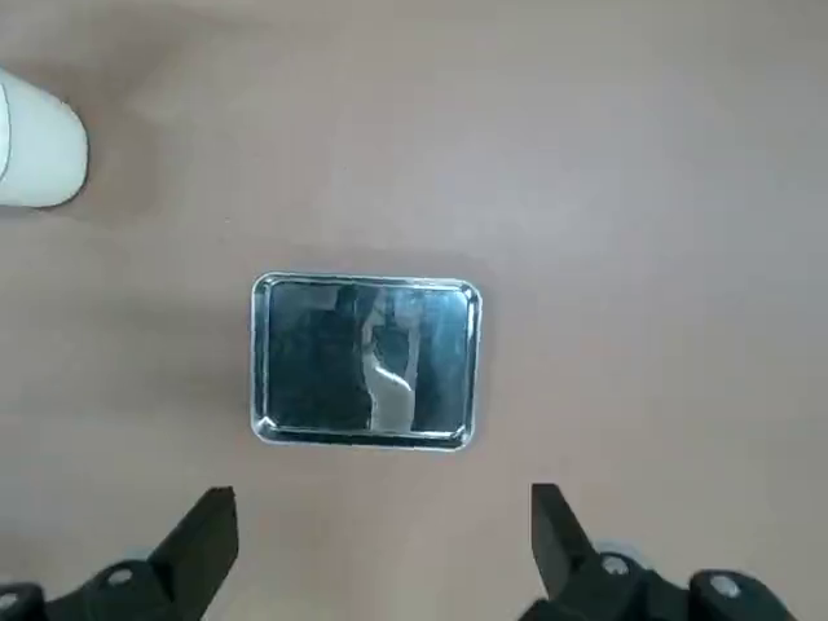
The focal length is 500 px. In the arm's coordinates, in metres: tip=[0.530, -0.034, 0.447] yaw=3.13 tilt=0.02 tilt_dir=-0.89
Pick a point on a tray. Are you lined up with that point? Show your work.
Tray: at (366, 361)
Spot straight below the gripper: (414, 322)
Error right in the image ≈ -0.057 m
Error up in the image ≈ -0.047 m
Image right, in the arm's axes = (cos(yaw), sin(yaw)) = (cos(3.13), sin(3.13)) = (-1.000, 0.012)
Image up, in the arm's axes = (-sin(yaw), cos(yaw)) = (-0.012, -1.000)
Move = error right · image right + error up · image up = -0.057 · (-1.000, 0.012) + (-0.047) · (-0.012, -1.000) = (0.058, 0.046) m
Goal = tip + move = (0.530, -0.034) + (0.058, 0.046) = (0.588, 0.012) m
Length of the move = √(0.058² + 0.046²) = 0.074 m
Lined up (within 0.02 m)? 0.074 ≥ 0.02, so no
